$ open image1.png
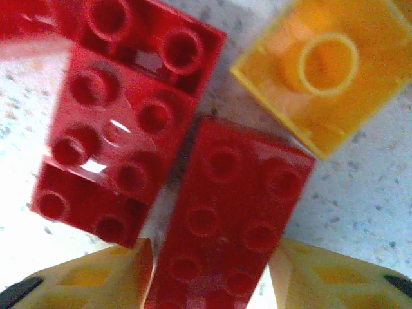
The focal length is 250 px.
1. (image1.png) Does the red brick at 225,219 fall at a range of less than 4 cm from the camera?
no
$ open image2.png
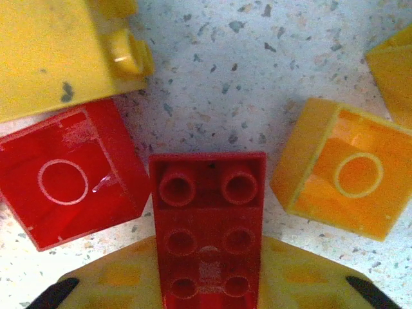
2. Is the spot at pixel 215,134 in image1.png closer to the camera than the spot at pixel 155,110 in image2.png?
yes
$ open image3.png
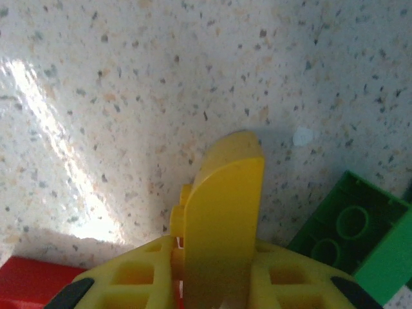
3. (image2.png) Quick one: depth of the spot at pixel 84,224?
7.0 cm
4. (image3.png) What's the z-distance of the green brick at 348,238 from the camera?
8.6 cm
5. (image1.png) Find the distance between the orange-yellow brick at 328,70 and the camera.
6.0 cm
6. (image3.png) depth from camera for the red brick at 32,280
9.2 cm
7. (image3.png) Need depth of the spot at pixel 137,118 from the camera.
8.8 cm
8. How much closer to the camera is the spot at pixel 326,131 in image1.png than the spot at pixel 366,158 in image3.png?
3.9 cm
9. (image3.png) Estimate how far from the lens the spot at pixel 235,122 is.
9.2 cm
